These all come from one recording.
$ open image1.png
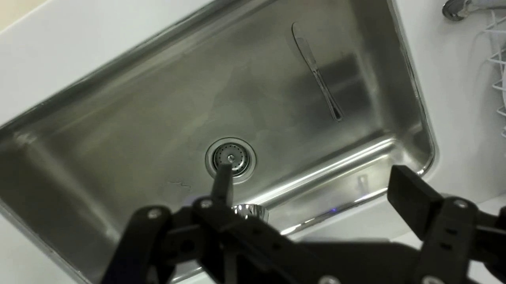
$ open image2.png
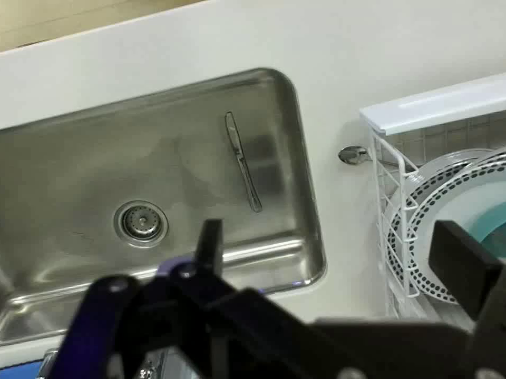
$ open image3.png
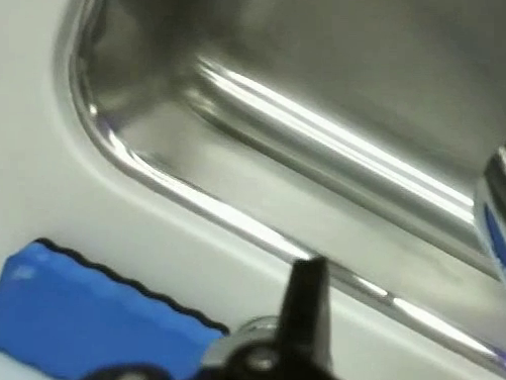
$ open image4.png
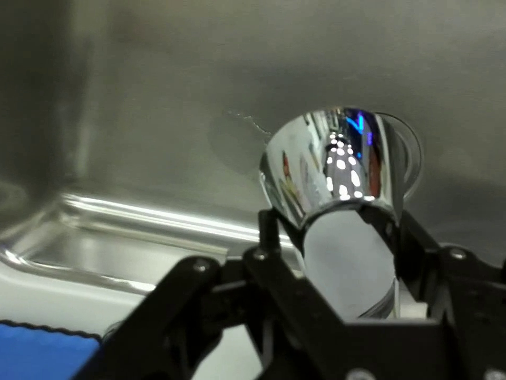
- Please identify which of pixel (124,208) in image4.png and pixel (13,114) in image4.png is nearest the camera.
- pixel (13,114) in image4.png
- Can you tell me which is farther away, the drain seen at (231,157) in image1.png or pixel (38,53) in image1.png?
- the drain seen at (231,157) in image1.png
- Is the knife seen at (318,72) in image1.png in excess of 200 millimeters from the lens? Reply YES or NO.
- YES
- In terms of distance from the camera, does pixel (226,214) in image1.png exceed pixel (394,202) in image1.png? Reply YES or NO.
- NO
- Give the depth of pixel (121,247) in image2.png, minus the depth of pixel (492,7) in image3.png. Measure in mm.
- 443 millimeters
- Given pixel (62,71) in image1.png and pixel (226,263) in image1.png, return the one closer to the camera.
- pixel (226,263) in image1.png
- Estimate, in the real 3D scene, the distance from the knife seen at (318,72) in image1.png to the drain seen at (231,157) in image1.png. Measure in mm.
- about 261 millimeters
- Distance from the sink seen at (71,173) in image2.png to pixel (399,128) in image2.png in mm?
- about 626 millimeters
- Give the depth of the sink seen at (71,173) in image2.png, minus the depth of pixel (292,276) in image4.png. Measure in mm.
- 673 millimeters
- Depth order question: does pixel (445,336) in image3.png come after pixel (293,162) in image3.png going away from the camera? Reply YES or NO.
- NO
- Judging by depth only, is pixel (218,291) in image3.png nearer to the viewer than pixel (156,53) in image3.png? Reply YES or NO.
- YES
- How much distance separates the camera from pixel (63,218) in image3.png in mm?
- about 376 millimeters
